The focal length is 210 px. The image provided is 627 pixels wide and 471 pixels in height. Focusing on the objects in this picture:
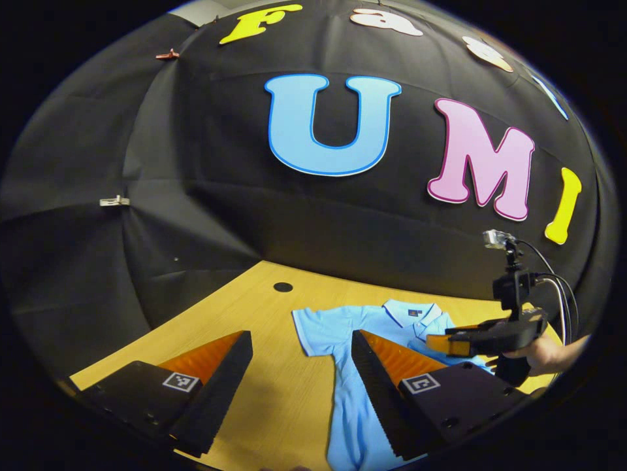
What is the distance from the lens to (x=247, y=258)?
0.646m

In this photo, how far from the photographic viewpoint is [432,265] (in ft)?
1.715

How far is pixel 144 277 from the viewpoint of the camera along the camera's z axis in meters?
0.490

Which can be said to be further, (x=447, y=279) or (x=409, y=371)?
(x=447, y=279)

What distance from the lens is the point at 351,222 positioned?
1.733ft

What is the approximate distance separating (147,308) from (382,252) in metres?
0.774

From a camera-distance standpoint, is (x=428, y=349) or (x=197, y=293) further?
(x=197, y=293)

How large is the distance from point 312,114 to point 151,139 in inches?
19.66

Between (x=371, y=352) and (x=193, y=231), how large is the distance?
62.1cm

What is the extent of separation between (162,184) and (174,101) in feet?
1.105

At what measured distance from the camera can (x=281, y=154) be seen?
0.468 m

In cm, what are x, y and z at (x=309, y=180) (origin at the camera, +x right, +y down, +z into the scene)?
(-1.0, -15.4, 49.6)

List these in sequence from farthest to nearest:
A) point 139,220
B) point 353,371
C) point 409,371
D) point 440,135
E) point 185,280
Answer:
point 185,280 > point 139,220 > point 440,135 > point 353,371 > point 409,371

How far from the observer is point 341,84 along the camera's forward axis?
14.52 inches

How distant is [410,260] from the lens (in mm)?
537

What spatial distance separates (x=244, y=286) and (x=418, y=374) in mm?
488

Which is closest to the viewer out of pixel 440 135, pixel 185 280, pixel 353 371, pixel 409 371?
pixel 409 371

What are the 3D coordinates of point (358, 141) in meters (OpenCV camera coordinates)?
(0.103, -0.241, 0.423)

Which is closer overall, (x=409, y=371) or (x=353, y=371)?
(x=409, y=371)

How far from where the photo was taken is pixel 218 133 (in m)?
0.473

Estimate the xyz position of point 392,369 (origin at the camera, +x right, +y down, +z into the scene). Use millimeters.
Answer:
(44, 82, 85)

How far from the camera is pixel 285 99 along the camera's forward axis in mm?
407

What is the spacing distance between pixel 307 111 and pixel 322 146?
0.108m
